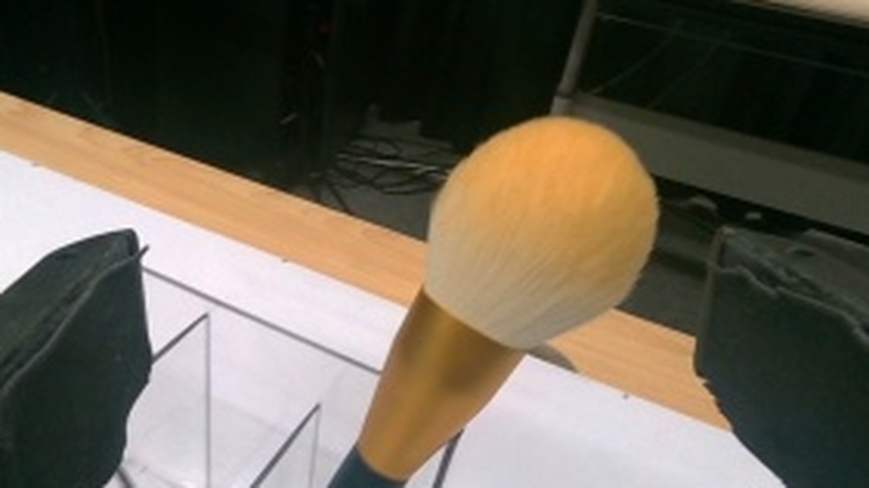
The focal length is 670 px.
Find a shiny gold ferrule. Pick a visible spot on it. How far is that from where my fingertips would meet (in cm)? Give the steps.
Where the fingertips would meet: at (413, 258), depth ~ 11.2 cm
Shiny gold ferrule: at (446, 372), depth ~ 15.7 cm
Forward = object depth - fingertip depth = 15.7 - 11.2 = 4.5 cm
Right of the fingertips ~ 1.1 cm
Down from the fingertips ~ 2.9 cm
Total distance = sqrt(forward**2 + right**2 + down**2) = sqrt(4.5**2 + 1.1**2 + 2.9**2) = 5.5 cm
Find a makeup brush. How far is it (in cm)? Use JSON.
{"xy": [545, 202], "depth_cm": 14.1}
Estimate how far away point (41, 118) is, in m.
0.564
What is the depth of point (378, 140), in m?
2.110
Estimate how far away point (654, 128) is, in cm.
155.8
